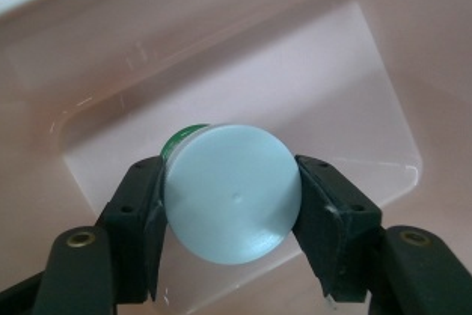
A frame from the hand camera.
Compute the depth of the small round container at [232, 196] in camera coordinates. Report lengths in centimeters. 9.3cm
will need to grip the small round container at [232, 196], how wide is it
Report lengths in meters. 0.039m
